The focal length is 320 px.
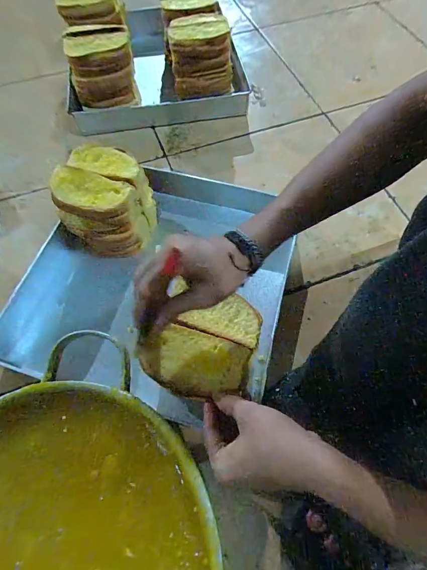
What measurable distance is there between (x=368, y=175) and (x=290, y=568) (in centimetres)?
47.5

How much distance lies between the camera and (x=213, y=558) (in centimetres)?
26.9

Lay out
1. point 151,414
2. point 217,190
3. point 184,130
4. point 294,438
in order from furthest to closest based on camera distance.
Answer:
point 184,130 > point 217,190 > point 151,414 > point 294,438

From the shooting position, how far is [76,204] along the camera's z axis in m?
0.488

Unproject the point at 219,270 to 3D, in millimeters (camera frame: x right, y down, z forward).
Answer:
(6, -14, 311)

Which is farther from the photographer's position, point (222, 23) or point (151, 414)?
point (222, 23)

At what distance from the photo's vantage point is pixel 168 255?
300 millimetres

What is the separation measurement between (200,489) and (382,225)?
565 mm

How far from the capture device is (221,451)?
0.298 metres

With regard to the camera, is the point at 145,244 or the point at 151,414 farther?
the point at 145,244

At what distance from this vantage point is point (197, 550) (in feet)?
0.905

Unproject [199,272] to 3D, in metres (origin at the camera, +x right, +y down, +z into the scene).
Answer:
(-0.014, -0.012, 0.307)

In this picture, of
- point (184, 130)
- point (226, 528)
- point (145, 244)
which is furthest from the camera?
point (184, 130)

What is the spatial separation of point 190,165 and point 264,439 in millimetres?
584

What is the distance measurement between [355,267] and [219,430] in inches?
16.12

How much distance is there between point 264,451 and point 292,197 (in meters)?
0.249

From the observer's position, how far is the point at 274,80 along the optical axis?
0.821 metres

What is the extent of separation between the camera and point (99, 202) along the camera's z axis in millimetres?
487

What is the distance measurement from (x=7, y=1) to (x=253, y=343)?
4.975 ft

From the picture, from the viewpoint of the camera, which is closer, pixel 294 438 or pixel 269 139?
pixel 294 438

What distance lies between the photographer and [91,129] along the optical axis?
74.6 cm

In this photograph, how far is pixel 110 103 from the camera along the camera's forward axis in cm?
76.4

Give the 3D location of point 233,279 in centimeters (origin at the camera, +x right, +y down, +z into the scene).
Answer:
(2.0, -0.5, 31.8)
